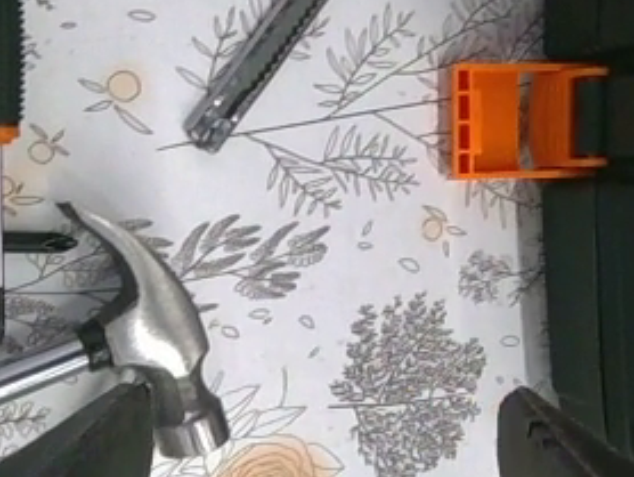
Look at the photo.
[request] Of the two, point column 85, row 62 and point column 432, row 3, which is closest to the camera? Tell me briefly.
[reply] The closer one is point column 85, row 62.
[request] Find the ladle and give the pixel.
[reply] This image doesn't seem to have a ladle in it.
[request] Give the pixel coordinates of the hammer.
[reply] column 144, row 341
